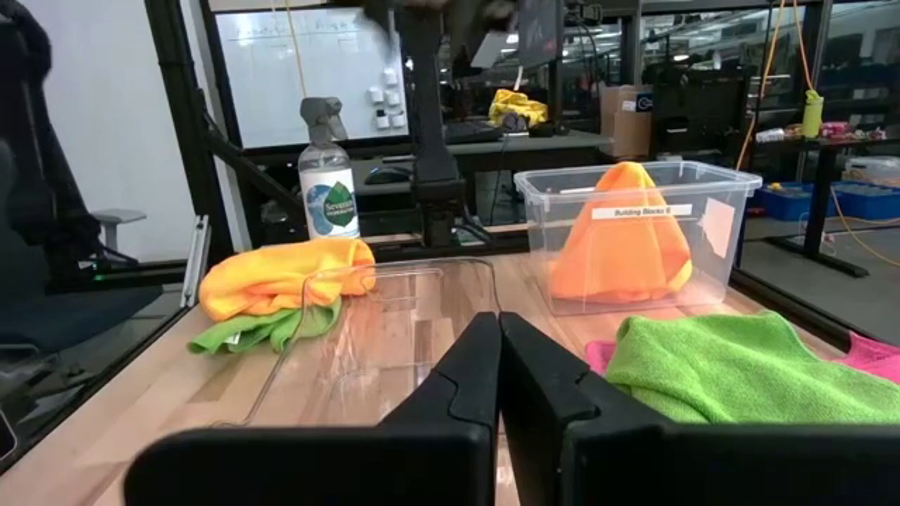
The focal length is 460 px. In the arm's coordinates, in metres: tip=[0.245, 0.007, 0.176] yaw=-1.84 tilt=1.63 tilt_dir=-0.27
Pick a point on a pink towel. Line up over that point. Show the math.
Pink towel: at (873, 357)
Going straight down, the gripper lands: below the picture
Offset right in the picture ≈ 0.332 m
Offset up in the picture ≈ 0.244 m
Picture right, in the arm's axes = (cos(yaw), sin(yaw)) = (cos(-1.84), sin(-1.84)) = (-0.266, -0.964)
Picture up, in the arm's axes = (-sin(yaw), cos(yaw)) = (0.964, -0.266)
Move = offset right * picture right + offset up * picture up = 0.332 * (-0.266, -0.964) + 0.244 * (0.964, -0.266) = (0.147, -0.385) m
New position = tip + move = (0.245, 0.007) + (0.147, -0.385) = (0.392, -0.378) m
Distance to move = sqrt(0.147^2 + (-0.385)^2) = 0.412 m
Lined up already (within 0.02 m)? 0.412 >= 0.02, so no
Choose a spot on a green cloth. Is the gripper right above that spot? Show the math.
Green cloth: at (717, 370)
Going straight down, the gripper lands: below the picture
Offset right in the picture ≈ 0.181 m
Offset up in the picture ≈ 0.211 m
Picture right, in the arm's axes = (cos(yaw), sin(yaw)) = (cos(-1.84), sin(-1.84)) = (-0.266, -0.964)
Picture up, in the arm's axes = (-sin(yaw), cos(yaw)) = (0.964, -0.266)
Move = offset right * picture right + offset up * picture up = 0.181 * (-0.266, -0.964) + 0.211 * (0.964, -0.266) = (0.155, -0.231) m
New position = tip + move = (0.245, 0.007) + (0.155, -0.231) = (0.400, -0.224) m
Distance to move = sqrt(0.155^2 + (-0.231)^2) = 0.278 m
Lined up (within 0.02 m)? 0.278 >= 0.02, so no
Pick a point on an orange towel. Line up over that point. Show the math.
Orange towel: at (623, 262)
Going straight down, the gripper lands: below the picture
Offset right in the picture ≈ 0.169 m
Offset up in the picture ≈ 0.389 m
Picture right, in the arm's axes = (cos(yaw), sin(yaw)) = (cos(-1.84), sin(-1.84)) = (-0.266, -0.964)
Picture up, in the arm's axes = (-sin(yaw), cos(yaw)) = (0.964, -0.266)
Move = offset right * picture right + offset up * picture up = 0.169 * (-0.266, -0.964) + 0.389 * (0.964, -0.266) = (0.330, -0.266) m
New position = tip + move = (0.245, 0.007) + (0.330, -0.266) = (0.575, -0.259) m
Distance to move = sqrt(0.330^2 + (-0.266)^2) = 0.424 m
Lined up already (within 0.02 m)? 0.424 >= 0.02, so no
